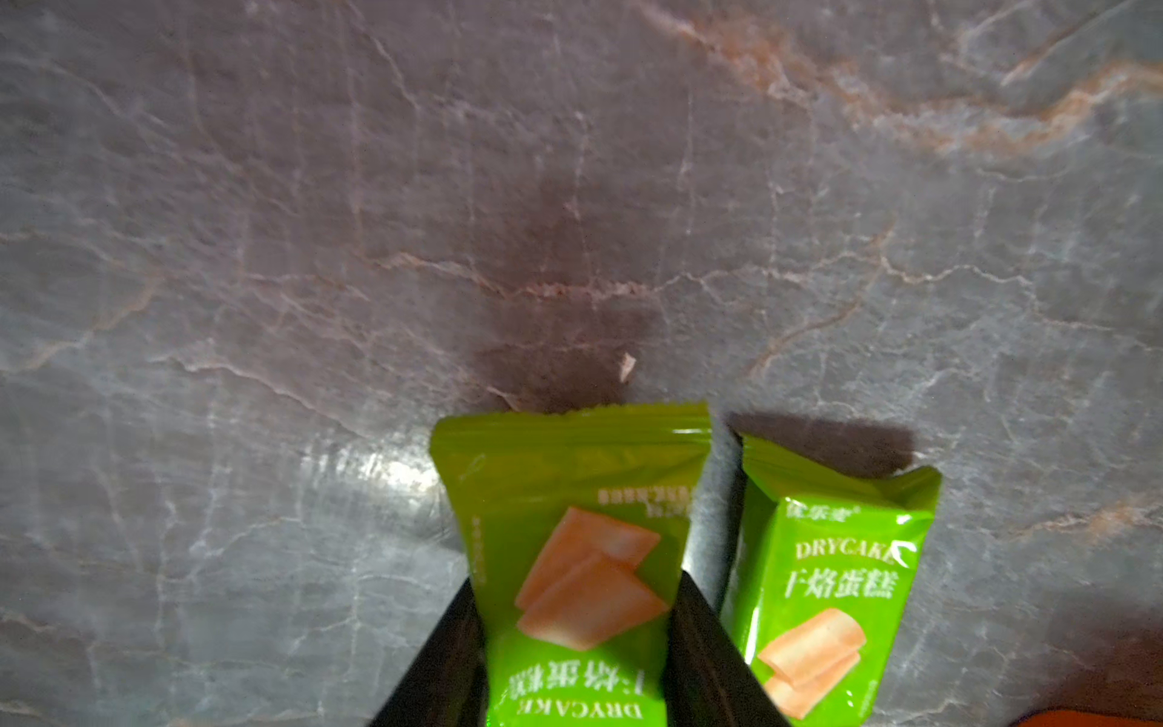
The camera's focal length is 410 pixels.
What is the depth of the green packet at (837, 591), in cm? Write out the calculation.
True size: about 4.4 cm
Edges: (730, 574), (905, 603)
Size in pixels = sqrt((905 - 730)^2 + (603 - 574)^2) = 177 px
Distance = focal length * true size / size in pixels = 410 * 4.4 / 177 = 10.2 cm
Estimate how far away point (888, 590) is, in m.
0.101
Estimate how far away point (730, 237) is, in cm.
9.2
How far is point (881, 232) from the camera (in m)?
0.094
